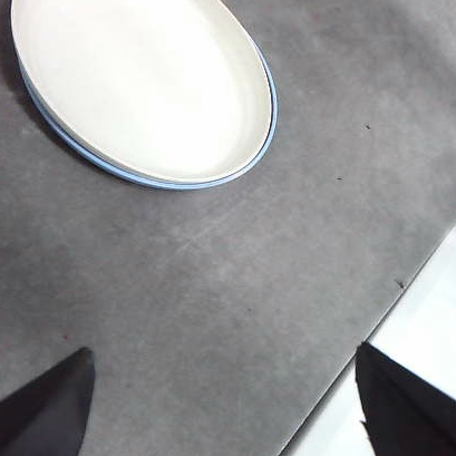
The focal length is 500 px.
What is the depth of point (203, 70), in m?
0.426
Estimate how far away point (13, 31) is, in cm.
33.0
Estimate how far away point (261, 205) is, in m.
0.405
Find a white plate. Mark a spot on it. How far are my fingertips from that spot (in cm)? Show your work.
Where the fingertips would meet: at (231, 359), depth ~ 12.3 cm
White plate: at (141, 70), depth ~ 39.6 cm
Ahead = object depth - fingertip depth = 39.6 - 12.3 = 27.3 cm
Right of the fingertips ~ -6.8 cm
Down from the fingertips ~ -16.1 cm
Distance = sqrt(ahead**2 + right**2 + down**2) = sqrt(27.3**2 + (-6.8)**2 + (-16.1)**2) = 32.4 cm
